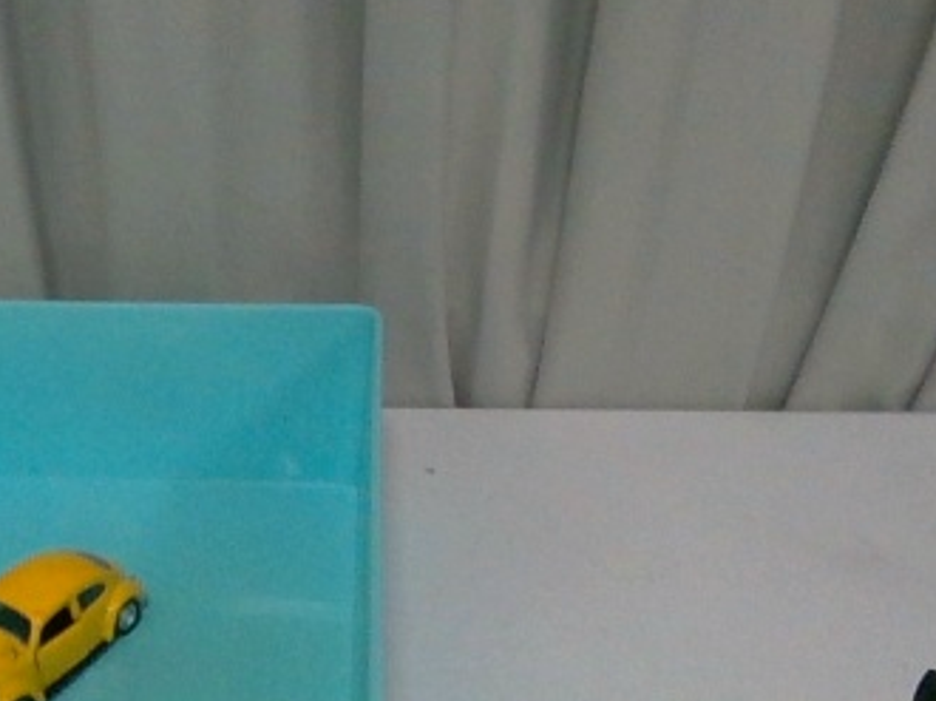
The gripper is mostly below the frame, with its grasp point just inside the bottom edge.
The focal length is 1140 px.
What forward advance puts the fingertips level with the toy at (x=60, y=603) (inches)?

Something like 11 inches.

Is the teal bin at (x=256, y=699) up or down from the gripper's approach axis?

Move down.

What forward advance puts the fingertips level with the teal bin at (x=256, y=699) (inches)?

Something like 10 inches.

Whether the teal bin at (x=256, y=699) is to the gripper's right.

no

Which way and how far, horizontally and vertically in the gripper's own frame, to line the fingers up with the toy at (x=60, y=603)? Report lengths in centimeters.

You'd move 12 centimeters left and 20 centimeters down.

